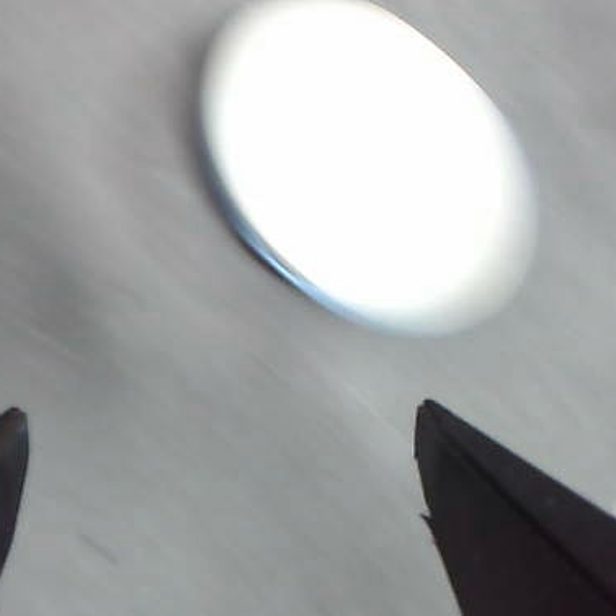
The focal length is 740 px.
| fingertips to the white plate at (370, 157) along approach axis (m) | 0.35 |
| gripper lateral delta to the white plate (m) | right by 0.09 |
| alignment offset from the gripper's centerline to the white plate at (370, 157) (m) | right by 0.09 and down by 0.04 |
